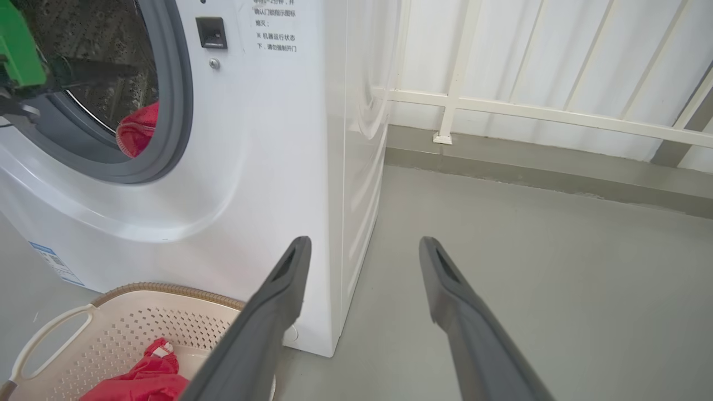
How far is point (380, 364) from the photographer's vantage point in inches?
18.31

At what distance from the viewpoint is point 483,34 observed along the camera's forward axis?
3.000 ft

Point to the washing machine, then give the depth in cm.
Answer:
[267, 167], 24.4 cm

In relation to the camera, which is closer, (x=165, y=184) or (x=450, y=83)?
(x=165, y=184)

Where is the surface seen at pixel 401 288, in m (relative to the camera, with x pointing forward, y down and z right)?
(0.591, 0.144, 0.098)

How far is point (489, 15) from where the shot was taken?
2.896 feet

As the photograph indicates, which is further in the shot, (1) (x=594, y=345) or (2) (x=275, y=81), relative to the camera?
(1) (x=594, y=345)

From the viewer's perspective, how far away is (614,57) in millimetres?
836

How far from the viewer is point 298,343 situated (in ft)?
1.437

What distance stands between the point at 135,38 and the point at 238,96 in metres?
0.557

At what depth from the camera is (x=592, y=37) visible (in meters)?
0.835

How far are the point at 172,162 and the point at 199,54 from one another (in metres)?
0.128

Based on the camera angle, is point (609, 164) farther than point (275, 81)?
Yes

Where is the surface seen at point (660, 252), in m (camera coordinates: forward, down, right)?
(0.719, 0.084, 0.849)

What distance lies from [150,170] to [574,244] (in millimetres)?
941

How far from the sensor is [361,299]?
0.561 m

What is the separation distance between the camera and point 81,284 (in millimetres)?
520

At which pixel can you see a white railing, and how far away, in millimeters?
[501,105], 960 millimeters

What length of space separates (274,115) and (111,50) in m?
0.564

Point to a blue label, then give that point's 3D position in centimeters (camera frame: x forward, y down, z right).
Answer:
(55, 264), at (49.4, 8.1, -56.9)
